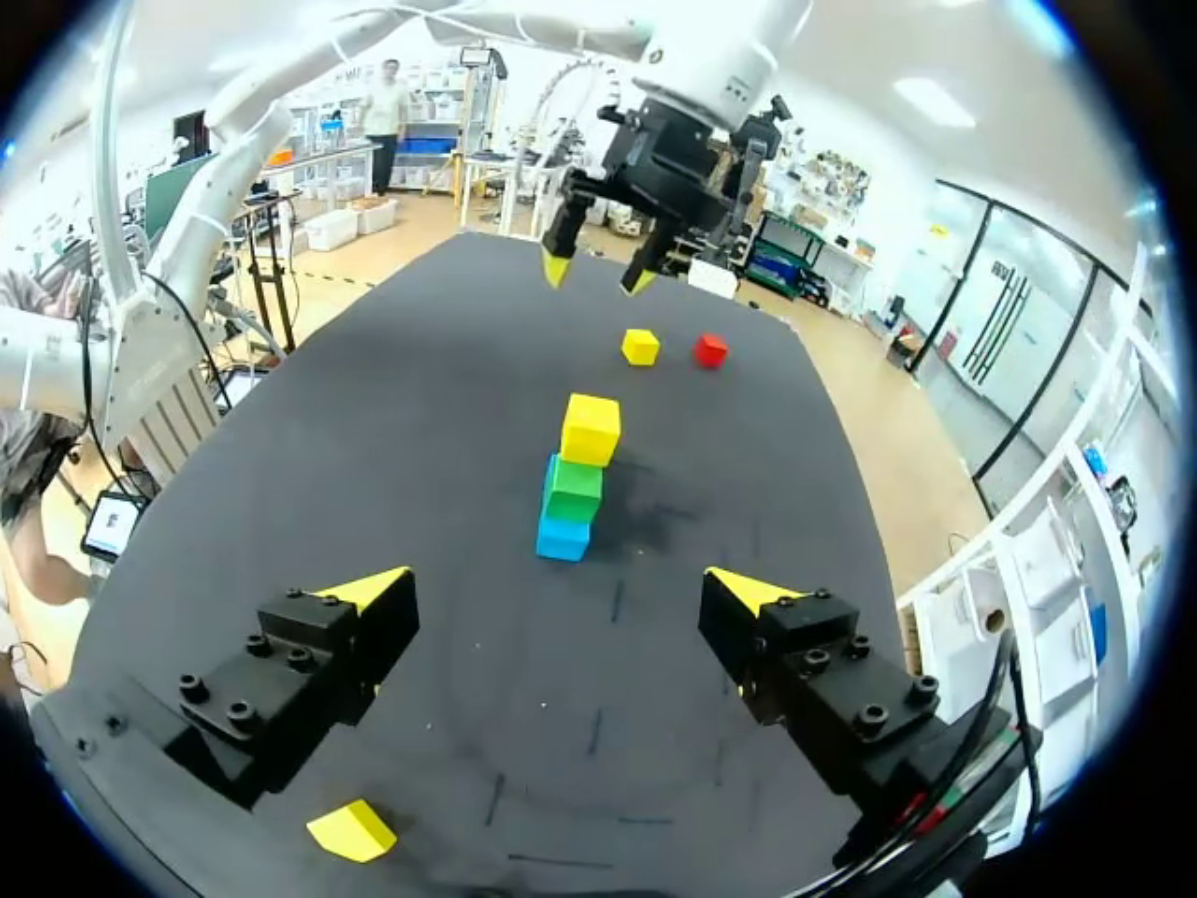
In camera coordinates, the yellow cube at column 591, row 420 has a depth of 231 mm.
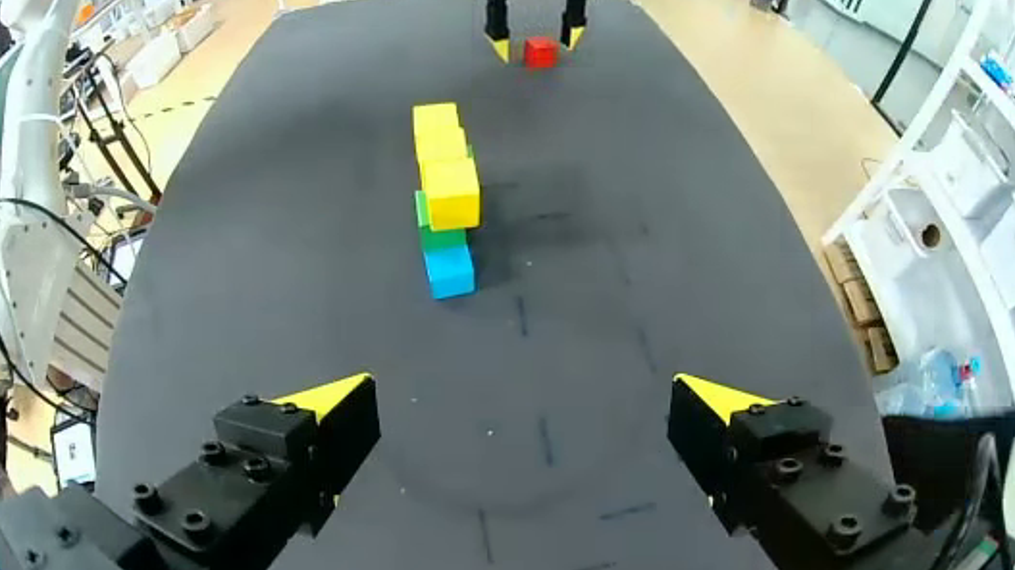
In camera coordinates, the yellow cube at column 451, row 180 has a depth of 230 mm.
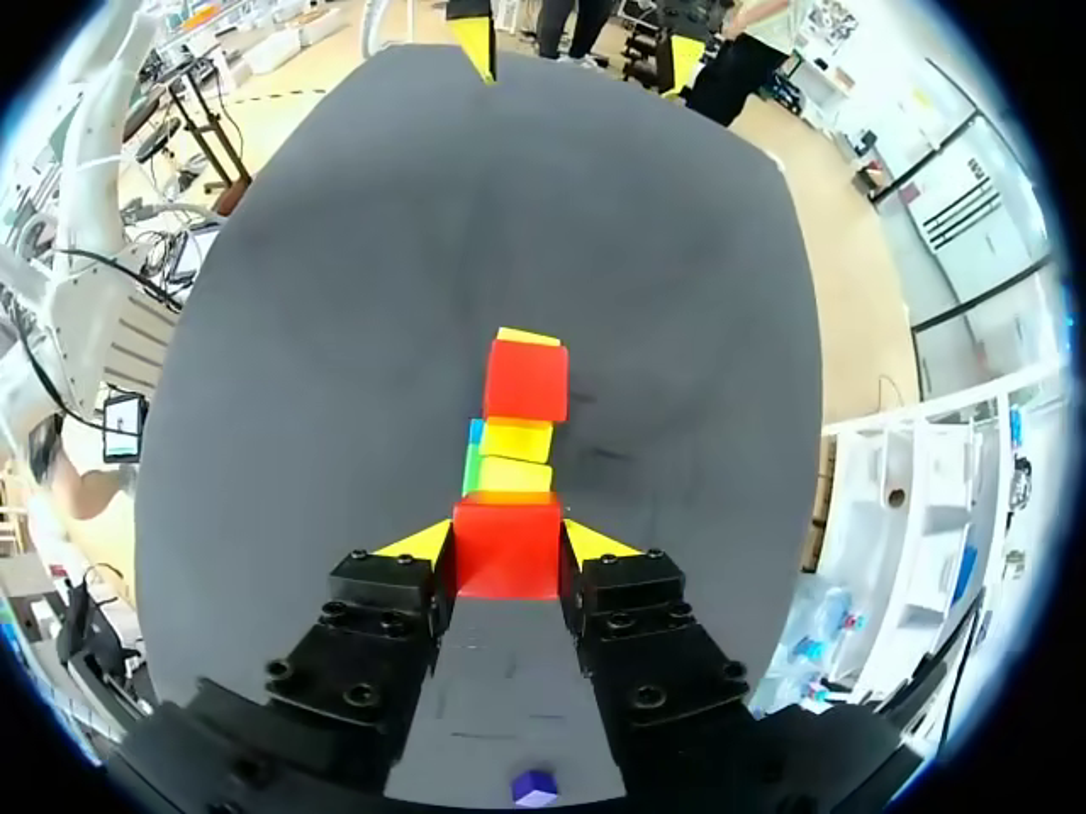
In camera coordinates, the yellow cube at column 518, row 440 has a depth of 160 mm.
